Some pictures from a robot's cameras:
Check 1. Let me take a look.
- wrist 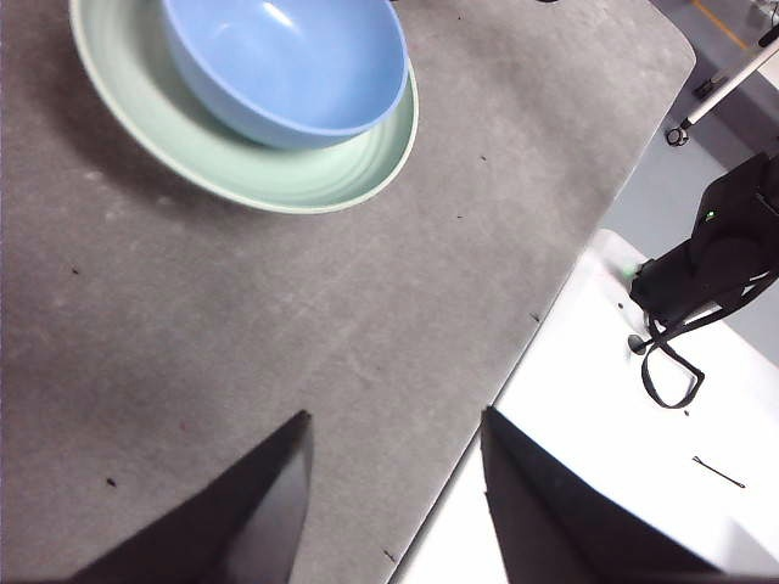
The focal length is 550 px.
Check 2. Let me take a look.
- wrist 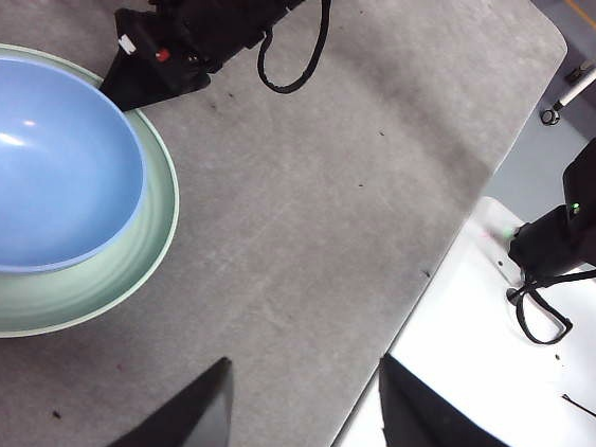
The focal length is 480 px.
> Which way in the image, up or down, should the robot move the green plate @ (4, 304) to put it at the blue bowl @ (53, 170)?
Up
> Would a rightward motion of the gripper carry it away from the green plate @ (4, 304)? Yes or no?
Yes
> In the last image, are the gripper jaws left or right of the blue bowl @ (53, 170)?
Right
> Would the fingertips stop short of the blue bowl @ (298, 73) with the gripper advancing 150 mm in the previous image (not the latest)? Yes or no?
Yes
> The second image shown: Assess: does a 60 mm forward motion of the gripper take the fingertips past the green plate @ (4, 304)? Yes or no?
No
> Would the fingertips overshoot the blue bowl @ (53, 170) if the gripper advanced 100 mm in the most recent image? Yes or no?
No
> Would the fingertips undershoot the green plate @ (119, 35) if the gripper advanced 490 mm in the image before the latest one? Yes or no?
No
